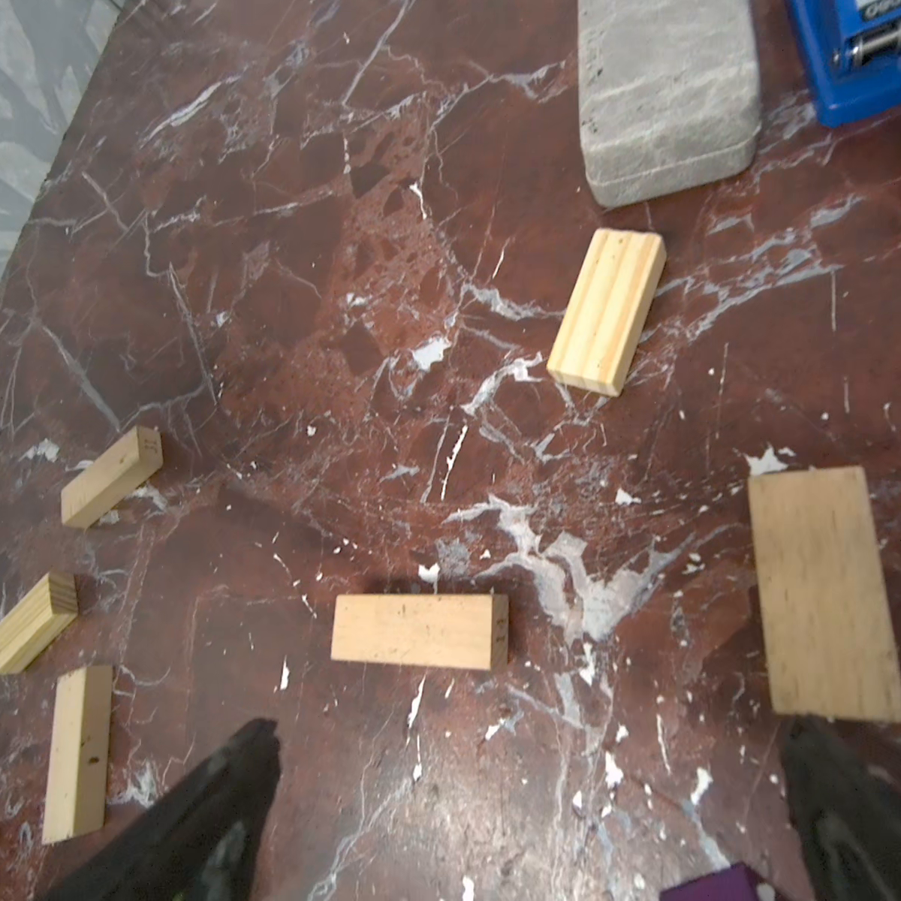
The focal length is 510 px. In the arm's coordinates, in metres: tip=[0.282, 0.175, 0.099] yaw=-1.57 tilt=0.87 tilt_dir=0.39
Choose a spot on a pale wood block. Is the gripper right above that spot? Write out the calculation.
Pale wood block: at (416, 630)
Where the gripper would land: (631, 692)
Error right in the picture: about -0.080 m
Error up in the picture: about 0.021 m
Picture right, in the arm's axes = (cos(yaw), sin(yaw)) = (cos(-1.57), sin(-1.57)) = (0.001, -1.000)
Picture up, in the arm's axes = (-sin(yaw), cos(yaw)) = (1.000, 0.001)
Move = error right * picture right + error up * picture up = -0.080 * (0.001, -1.000) + 0.021 * (1.000, 0.001) = (0.021, 0.080) m
Goal = tip + move = (0.282, 0.175) + (0.021, 0.080) = (0.303, 0.255) m
Length of the move = sqrt(0.021^2 + 0.080^2) = 0.083 m
Lined up (within 0.02 m)? 0.083 >= 0.02, so no
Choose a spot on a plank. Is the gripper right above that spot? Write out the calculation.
Plank: at (85, 689)
Where the gripper would land: (631, 692)
Error right in the picture: about -0.295 m
Error up in the picture: about -0.006 m
Picture right, in the arm's axes = (cos(yaw), sin(yaw)) = (cos(-1.57), sin(-1.57)) = (0.001, -1.000)
Picture up, in the arm's axes = (-sin(yaw), cos(yaw)) = (1.000, 0.001)
Move = error right * picture right + error up * picture up = -0.295 * (0.001, -1.000) + (-0.006) * (1.000, 0.001) = (-0.006, 0.295) m
Goal = tip + move = (0.282, 0.175) + (-0.006, 0.295) = (0.276, 0.470) m
Length of the move = sqrt((-0.006)^2 + 0.295^2) = 0.295 m
Lined up (within 0.02 m)? 0.295 >= 0.02, so no
